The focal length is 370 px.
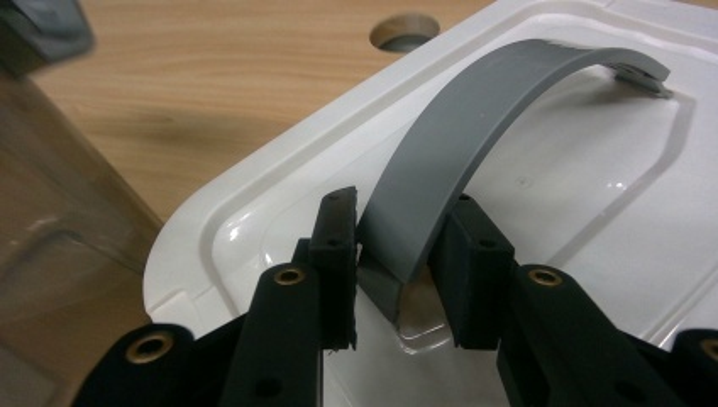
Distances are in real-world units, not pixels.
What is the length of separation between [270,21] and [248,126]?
12.7 cm

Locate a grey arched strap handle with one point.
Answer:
(474, 143)

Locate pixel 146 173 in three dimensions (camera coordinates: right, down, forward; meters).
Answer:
(-0.131, -0.018, 0.226)

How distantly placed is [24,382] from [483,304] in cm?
20.0

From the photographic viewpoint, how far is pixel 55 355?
165mm

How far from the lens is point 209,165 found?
0.220m

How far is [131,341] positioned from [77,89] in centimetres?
33.6

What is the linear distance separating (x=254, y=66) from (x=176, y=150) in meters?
0.086

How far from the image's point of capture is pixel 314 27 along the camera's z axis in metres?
0.289

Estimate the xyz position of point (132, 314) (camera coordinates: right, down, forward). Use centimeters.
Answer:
(-10.6, 5.2, 17.2)

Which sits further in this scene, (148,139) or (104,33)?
(104,33)

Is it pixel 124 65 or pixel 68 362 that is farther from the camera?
pixel 124 65

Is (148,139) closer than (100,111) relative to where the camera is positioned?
Yes

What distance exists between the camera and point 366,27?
0.275m

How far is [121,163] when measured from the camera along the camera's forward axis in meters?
0.236

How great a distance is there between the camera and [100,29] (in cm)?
36.1

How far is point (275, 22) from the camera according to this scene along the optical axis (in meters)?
0.304

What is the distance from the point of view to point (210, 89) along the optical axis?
0.266m
